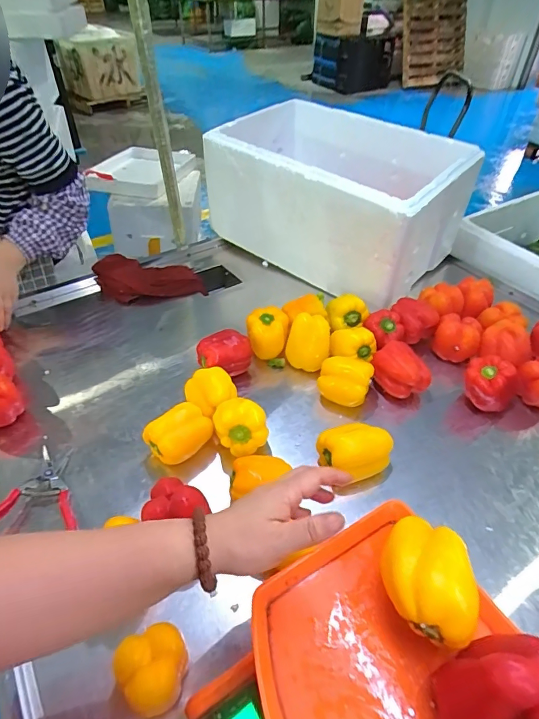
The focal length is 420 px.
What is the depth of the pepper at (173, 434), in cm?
61.6
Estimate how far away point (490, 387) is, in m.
0.660
